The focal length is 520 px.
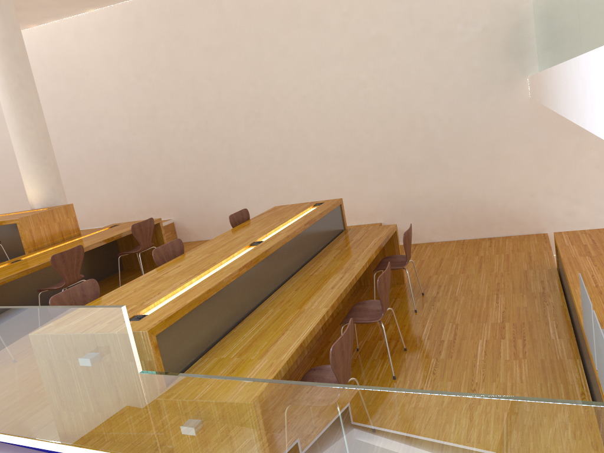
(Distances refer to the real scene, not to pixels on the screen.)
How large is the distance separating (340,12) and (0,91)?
13.5ft

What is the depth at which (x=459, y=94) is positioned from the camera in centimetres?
600

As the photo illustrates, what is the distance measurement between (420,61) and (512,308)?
10.5 ft

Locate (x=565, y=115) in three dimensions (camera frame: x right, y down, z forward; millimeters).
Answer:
(1095, -462, 2175)

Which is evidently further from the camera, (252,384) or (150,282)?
(150,282)

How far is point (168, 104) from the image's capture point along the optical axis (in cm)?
740

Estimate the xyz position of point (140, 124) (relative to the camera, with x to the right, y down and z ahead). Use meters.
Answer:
(-2.36, -1.50, 7.65)

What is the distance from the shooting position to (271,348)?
2765mm

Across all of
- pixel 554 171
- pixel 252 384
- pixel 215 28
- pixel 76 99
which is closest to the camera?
pixel 252 384

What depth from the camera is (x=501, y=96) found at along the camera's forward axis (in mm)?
5850

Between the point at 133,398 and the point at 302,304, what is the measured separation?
125 centimetres

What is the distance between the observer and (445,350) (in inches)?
145

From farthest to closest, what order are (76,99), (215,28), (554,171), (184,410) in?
(76,99) > (215,28) > (554,171) > (184,410)

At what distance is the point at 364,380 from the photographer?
3.47 metres

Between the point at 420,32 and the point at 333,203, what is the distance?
2.44 meters

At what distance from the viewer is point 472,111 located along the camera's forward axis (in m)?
5.99

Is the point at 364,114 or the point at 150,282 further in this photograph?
the point at 364,114

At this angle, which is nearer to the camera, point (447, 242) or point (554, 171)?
point (554, 171)

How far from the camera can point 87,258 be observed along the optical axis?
619 cm

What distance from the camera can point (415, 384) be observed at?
3.30m

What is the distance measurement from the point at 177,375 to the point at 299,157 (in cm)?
490

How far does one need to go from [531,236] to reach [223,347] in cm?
441

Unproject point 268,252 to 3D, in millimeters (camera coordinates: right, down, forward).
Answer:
(-234, 184, 3676)
